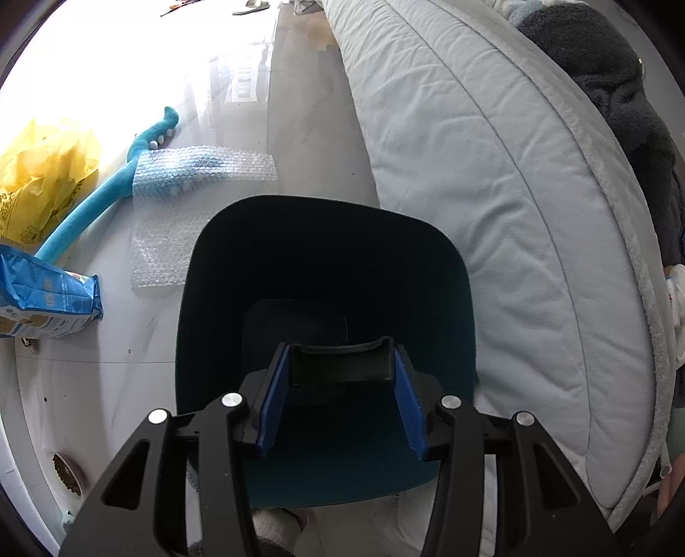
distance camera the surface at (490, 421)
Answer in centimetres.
I'd say 7.1 cm.

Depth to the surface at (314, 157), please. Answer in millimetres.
537 mm from the camera.

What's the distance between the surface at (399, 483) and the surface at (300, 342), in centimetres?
~26.9 cm

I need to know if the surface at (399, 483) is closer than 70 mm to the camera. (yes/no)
no

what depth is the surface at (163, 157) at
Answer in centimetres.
Looks like 39.0 cm.

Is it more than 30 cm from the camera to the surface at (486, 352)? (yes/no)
no

